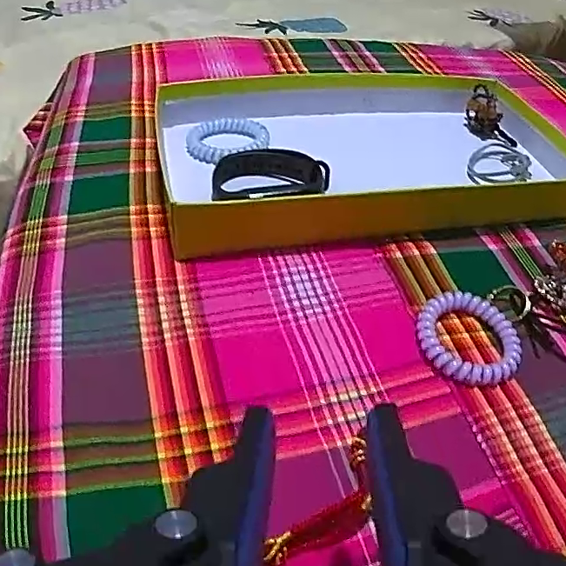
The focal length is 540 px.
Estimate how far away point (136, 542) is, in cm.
7.0
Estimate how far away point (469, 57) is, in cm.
53.7
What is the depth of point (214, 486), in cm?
8.9
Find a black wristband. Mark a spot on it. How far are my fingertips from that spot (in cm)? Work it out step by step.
Where the fingertips would meet: at (316, 421), depth ≈ 13.1 cm
Black wristband: at (303, 173), depth ≈ 30.6 cm
Forward = object depth − fingertip depth = 30.6 − 13.1 = 17.5 cm
Right of the fingertips ≈ -0.8 cm
Down from the fingertips ≈ -9.8 cm
Total distance = √(forward² + right² + down²) = √(17.5² + (-0.8)² + (-9.8)²) = 20.1 cm
